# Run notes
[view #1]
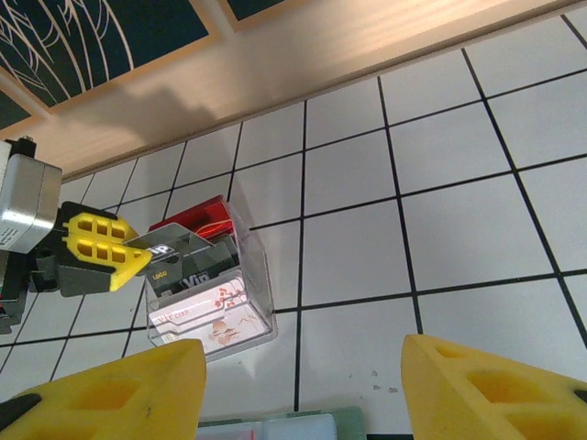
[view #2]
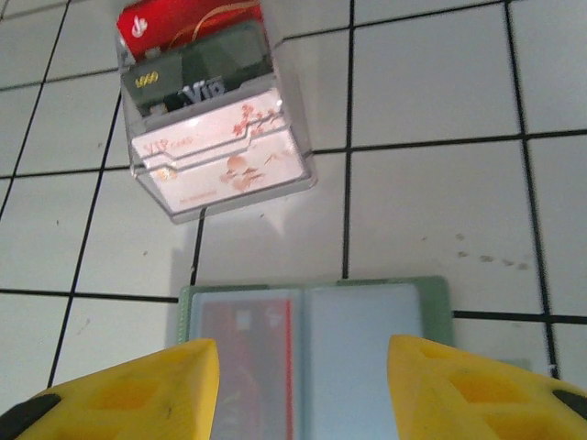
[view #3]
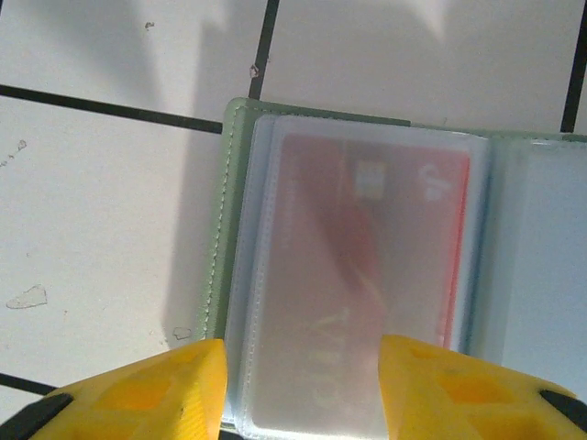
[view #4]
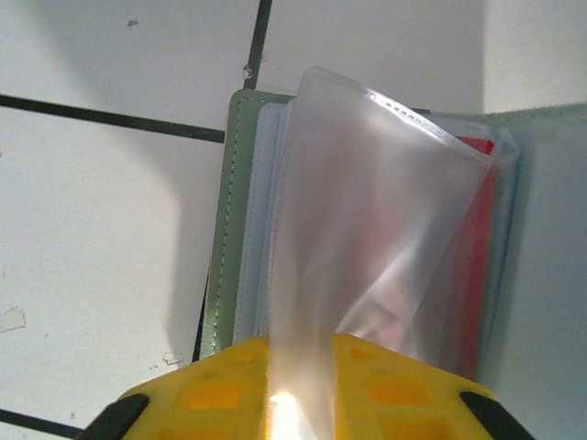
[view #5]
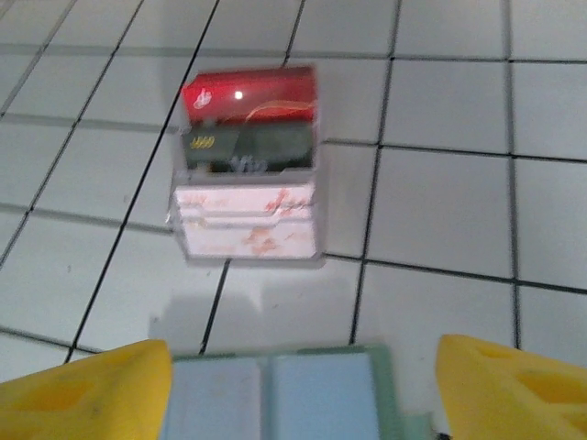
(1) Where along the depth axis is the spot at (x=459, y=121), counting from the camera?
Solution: 11.6 inches
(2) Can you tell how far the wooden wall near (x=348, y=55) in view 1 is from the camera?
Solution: 18.9 inches
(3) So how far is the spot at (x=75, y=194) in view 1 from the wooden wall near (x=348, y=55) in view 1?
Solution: 19.8 inches
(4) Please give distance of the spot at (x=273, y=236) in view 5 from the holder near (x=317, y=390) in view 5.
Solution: 4.0 inches
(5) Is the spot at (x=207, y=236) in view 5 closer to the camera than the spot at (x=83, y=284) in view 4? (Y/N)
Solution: N
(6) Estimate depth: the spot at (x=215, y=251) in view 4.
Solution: 4.3 inches
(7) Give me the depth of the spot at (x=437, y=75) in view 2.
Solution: 9.1 inches
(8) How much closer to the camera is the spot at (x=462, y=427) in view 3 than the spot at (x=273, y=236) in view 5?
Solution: 7.7 inches
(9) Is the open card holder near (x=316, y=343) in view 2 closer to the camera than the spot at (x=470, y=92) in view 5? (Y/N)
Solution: Y
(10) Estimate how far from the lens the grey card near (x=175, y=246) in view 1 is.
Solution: 11.6 inches
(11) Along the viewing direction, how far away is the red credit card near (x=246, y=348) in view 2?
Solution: 7.9 inches
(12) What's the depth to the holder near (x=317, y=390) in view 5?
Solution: 8.6 inches
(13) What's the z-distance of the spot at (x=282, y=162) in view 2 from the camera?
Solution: 8.7 inches
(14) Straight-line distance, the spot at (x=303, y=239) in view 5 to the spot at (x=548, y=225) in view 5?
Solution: 6.7 inches
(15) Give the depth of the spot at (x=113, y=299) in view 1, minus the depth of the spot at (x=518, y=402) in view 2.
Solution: 14.7 inches
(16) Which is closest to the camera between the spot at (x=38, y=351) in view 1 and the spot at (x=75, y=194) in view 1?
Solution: The spot at (x=38, y=351) in view 1
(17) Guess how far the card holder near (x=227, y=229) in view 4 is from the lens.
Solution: 4.2 inches
